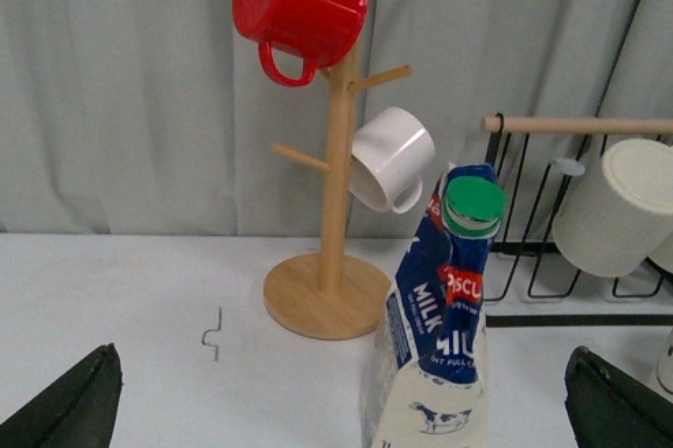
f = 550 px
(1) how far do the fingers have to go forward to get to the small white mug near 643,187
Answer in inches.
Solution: Roughly 11.5 in.
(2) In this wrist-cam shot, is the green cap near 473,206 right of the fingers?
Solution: Yes.
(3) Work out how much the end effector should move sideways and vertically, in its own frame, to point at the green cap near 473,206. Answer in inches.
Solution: Right by 3.3 in / down by 2.0 in.
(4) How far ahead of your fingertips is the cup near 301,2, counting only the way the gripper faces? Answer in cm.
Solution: Roughly 29.0 cm.
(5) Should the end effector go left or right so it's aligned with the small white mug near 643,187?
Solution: Right.
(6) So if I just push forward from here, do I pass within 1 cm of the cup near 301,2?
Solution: No.
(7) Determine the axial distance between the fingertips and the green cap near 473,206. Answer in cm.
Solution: Roughly 16.0 cm.
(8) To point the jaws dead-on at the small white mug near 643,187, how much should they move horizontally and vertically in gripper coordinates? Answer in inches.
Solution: Right by 10.3 in / down by 4.0 in.
